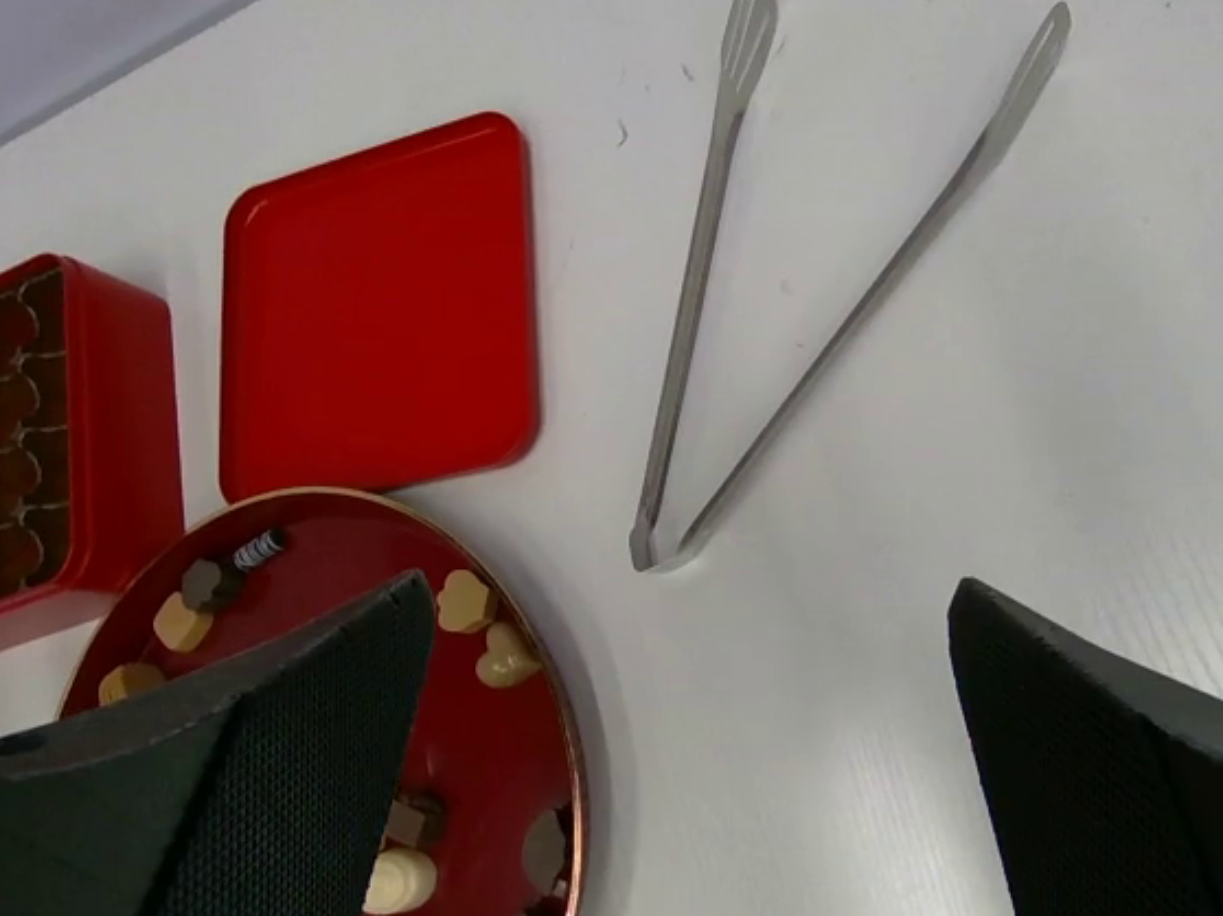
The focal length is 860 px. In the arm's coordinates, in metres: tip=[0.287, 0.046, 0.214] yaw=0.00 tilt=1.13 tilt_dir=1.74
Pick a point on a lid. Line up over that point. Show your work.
Lid: pixel (382, 303)
Going straight down, the gripper lands at: (871, 653)
Offset right in the picture ≈ -0.241 m
Offset up in the picture ≈ 0.179 m
Picture right, in the arm's axes = (cos(yaw), sin(yaw)) = (cos(0.00), sin(0.00)) = (1.000, 0.000)
Picture up, in the arm's axes = (-sin(yaw), cos(yaw)) = (0.000, 1.000)
Move = offset right × picture right + offset up × picture up = -0.241 × (1.000, 0.000) + 0.179 × (0.000, 1.000) = (-0.241, 0.179) m
Target = tip + move = (0.287, 0.046) + (-0.241, 0.179) = (0.046, 0.225) m
Length of the move = √((-0.241)² + 0.179²) = 0.300 m
Lined up already (within 0.02 m)? 0.300 ≥ 0.02, so no
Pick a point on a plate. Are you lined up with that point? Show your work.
Plate: pixel (349, 566)
Going straight down, the gripper lands at: (871, 653)
Offset right in the picture ≈ -0.249 m
Offset up in the picture ≈ 0.044 m
Picture right, in the arm's axes = (cos(yaw), sin(yaw)) = (cos(0.00), sin(0.00)) = (1.000, 0.000)
Picture up, in the arm's axes = (-sin(yaw), cos(yaw)) = (0.000, 1.000)
Move = offset right × picture right + offset up × picture up = -0.249 × (1.000, 0.000) + 0.044 × (0.000, 1.000) = (-0.249, 0.044) m
Target = tip + move = (0.287, 0.046) + (-0.249, 0.044) = (0.038, 0.090) m
Length of the move = √((-0.249)² + 0.044²) = 0.253 m
Lined up (within 0.02 m)? 0.253 ≥ 0.02, so no
